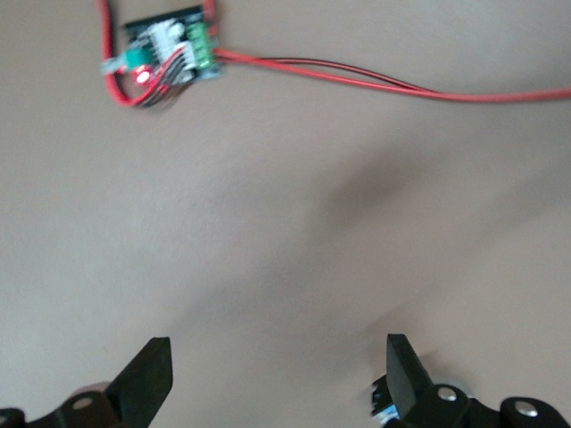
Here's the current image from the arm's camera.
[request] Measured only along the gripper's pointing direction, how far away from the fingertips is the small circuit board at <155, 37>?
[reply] 3.7 centimeters along the approach axis.
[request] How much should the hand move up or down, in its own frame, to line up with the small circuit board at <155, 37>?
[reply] Go 14.7 centimeters up.
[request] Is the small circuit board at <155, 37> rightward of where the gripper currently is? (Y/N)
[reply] N
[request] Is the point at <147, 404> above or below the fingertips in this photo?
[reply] The point at <147, 404> appears below the fingertips in the photo.
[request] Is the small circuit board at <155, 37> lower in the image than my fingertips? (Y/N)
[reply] N.
